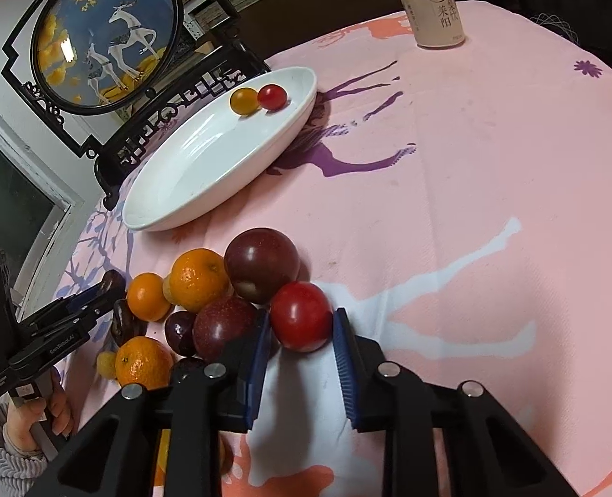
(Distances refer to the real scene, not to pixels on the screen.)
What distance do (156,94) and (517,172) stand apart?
0.520m

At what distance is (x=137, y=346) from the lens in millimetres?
143

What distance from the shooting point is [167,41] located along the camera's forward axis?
0.331 m

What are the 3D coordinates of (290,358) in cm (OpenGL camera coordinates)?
(-0.8, -5.4, -13.1)

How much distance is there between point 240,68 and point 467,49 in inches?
14.31

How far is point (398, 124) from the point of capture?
0.187m

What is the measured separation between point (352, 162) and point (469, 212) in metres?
0.090

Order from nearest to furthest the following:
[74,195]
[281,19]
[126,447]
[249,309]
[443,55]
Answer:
[126,447]
[249,309]
[443,55]
[281,19]
[74,195]

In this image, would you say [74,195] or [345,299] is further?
[74,195]

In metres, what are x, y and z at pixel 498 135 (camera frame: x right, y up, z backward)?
(0.124, 0.072, -0.138)

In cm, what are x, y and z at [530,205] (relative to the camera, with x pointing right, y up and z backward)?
(11.4, 2.1, -10.7)

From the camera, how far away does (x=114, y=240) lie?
332 mm

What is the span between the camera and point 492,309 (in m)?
0.097

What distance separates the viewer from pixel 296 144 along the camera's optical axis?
0.234 metres

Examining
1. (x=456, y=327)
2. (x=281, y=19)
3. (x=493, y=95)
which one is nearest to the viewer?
(x=456, y=327)

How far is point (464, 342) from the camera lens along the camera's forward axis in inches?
3.79

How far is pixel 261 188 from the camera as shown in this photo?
0.217 metres

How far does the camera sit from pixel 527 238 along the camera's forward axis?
0.333 feet

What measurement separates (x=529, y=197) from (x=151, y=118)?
0.554 metres

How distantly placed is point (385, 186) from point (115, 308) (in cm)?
22.0

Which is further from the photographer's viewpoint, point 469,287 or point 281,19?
point 281,19

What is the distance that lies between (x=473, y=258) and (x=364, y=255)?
56 millimetres
